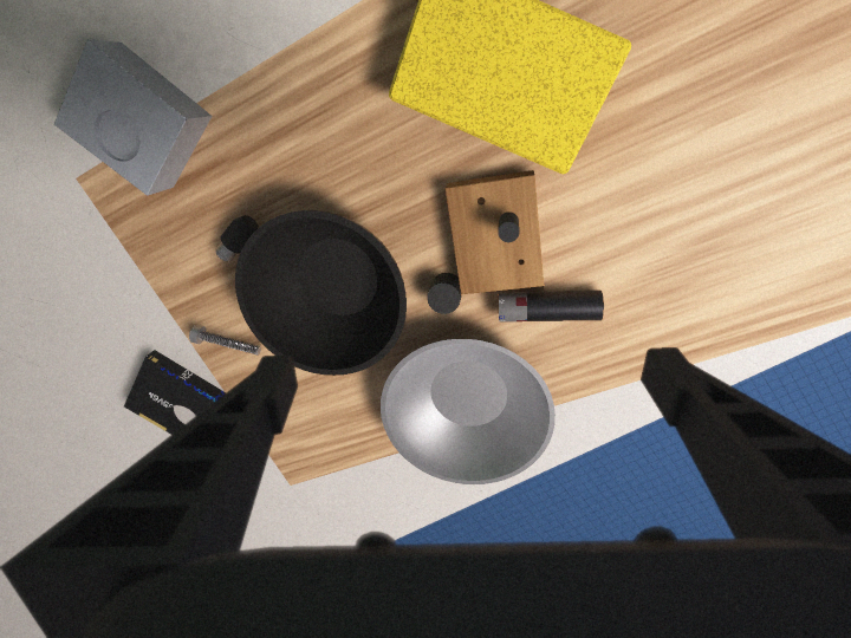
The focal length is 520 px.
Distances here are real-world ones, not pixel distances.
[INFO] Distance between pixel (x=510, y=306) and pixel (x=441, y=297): 4.8 cm
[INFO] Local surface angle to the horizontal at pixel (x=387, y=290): 53°
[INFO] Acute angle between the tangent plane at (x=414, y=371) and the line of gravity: 46°
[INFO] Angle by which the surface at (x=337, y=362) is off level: 71°
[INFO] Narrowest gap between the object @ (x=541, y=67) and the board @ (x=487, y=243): 0.8 cm
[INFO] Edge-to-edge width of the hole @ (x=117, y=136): 3.1 cm
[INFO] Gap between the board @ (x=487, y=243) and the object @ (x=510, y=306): 0.5 cm
